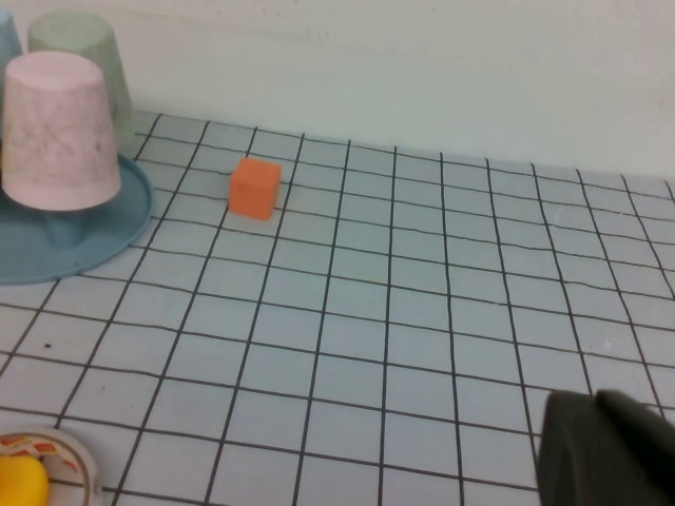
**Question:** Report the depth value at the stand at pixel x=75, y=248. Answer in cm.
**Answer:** around 49.5 centimeters

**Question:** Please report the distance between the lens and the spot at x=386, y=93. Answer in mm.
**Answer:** around 645 millimeters

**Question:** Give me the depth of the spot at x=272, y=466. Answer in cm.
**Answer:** around 38.3 centimeters

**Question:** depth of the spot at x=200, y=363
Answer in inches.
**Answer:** around 17.1 inches

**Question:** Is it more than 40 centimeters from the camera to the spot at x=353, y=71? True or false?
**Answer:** true

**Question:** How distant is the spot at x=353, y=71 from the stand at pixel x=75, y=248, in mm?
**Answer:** around 314 millimeters

